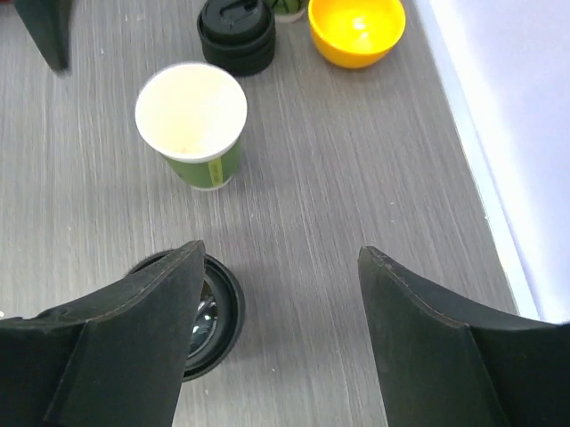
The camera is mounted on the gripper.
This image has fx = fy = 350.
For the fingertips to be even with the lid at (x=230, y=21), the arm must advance 32 centimeters.
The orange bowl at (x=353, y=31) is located 38 centimeters from the end effector's fingertips.
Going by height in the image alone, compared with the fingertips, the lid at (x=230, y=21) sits higher.
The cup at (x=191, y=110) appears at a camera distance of 30 centimeters.
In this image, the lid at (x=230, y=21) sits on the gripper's left.
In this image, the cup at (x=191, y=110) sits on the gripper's left.
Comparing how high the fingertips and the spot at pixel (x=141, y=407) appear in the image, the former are higher.
